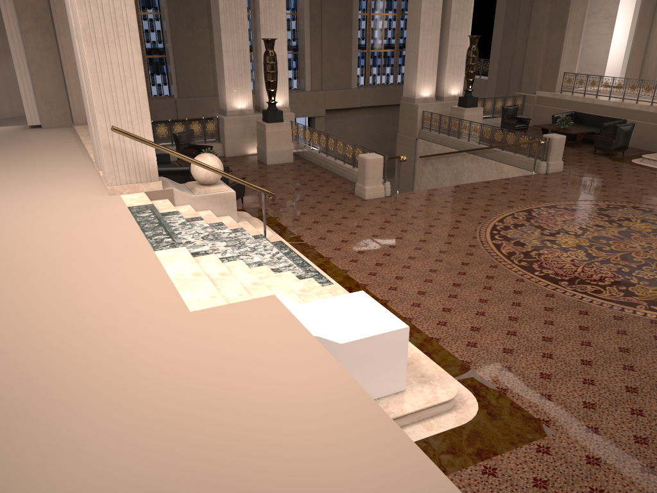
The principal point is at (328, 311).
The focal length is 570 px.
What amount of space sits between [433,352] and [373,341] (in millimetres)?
1493

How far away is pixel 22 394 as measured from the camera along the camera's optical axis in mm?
3729

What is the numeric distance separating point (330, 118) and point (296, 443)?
2187 centimetres

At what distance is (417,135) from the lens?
17.0m

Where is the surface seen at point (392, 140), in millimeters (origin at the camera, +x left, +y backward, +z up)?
(-2829, -25053, 7582)

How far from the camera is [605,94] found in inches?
736

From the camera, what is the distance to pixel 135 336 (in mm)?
4418

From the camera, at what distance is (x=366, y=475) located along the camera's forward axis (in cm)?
306

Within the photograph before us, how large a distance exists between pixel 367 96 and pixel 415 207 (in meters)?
14.0

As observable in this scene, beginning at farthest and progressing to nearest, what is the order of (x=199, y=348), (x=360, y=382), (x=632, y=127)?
(x=632, y=127) → (x=360, y=382) → (x=199, y=348)

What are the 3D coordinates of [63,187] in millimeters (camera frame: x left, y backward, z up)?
(3918, -8369, 1839)

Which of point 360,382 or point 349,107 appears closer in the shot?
point 360,382

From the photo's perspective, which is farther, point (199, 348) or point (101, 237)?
point (101, 237)

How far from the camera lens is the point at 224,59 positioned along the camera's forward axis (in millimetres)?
13978

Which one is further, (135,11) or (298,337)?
(135,11)

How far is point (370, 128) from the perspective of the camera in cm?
2433

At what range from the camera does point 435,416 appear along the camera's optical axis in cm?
506

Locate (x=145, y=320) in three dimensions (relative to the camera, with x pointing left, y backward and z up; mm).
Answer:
(1503, -4654, -71)

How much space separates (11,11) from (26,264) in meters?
9.11

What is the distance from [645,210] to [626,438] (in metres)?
7.35

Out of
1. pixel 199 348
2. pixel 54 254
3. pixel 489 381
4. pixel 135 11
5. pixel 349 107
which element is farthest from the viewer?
pixel 349 107

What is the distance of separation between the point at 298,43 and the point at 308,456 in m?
21.8

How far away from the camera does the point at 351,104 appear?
22784mm
